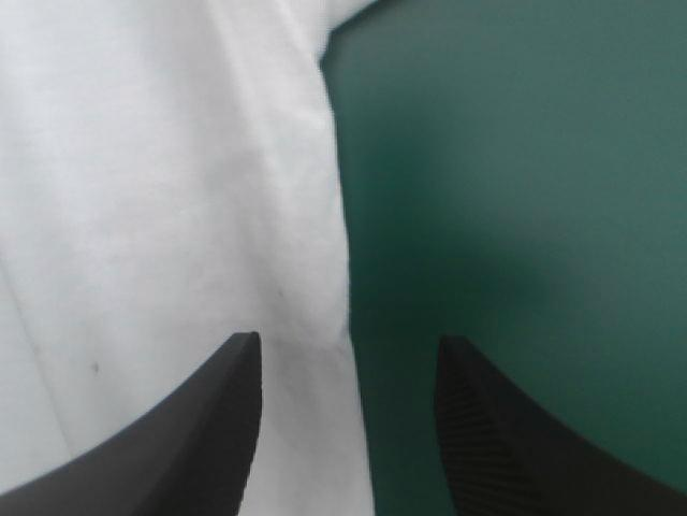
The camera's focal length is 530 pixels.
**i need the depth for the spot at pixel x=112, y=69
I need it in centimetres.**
About 14.5 centimetres.

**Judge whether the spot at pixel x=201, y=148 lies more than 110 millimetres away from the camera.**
Yes.

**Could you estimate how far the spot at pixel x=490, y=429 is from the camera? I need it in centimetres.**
About 8.4 centimetres.

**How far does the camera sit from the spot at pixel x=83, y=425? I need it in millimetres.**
About 158 millimetres.

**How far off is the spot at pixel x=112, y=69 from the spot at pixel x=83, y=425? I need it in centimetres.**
About 10.3 centimetres.

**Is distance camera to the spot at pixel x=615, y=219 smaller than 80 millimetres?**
No.

